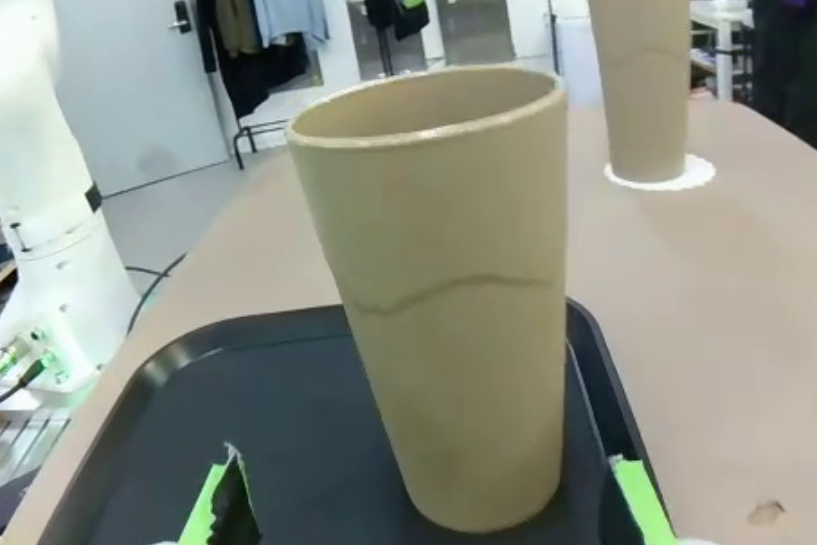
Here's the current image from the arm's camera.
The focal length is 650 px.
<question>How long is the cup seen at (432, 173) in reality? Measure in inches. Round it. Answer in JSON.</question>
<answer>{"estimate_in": 7}</answer>
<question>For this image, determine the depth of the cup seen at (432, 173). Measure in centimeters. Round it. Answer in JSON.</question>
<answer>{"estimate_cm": 16}</answer>
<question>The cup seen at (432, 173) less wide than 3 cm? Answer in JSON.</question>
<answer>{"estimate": false}</answer>
